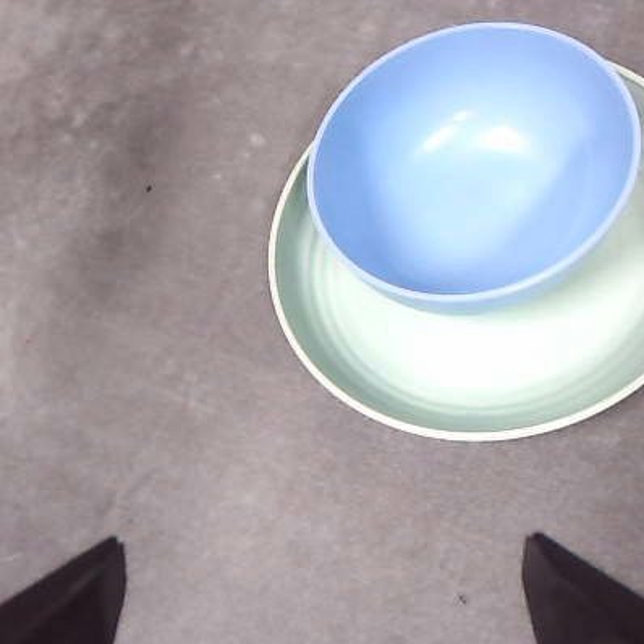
How far ahead along the tool axis is the bowl at pixel (473, 159) from the TCP? (Unit: millimetres)
286mm
I need to line up with the bowl at pixel (473, 159). How far sideways? (Unit: millimetres)
76mm right
Please report the up or down distance, in the wrist camera image, between the gripper's pointing line and the bowl at pixel (473, 159). (Unit: millimetres)
44mm up
